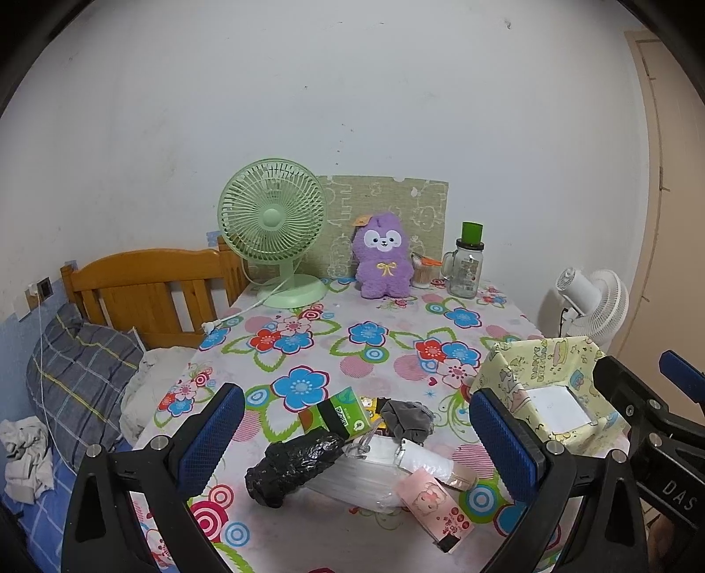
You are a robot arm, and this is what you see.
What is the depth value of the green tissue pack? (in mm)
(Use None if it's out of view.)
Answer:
278 millimeters
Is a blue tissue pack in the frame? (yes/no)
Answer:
No
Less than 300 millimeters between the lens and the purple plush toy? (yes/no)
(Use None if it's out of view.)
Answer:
No
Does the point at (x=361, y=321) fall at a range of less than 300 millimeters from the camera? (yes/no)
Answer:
No
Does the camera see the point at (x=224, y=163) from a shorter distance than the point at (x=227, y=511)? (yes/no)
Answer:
No
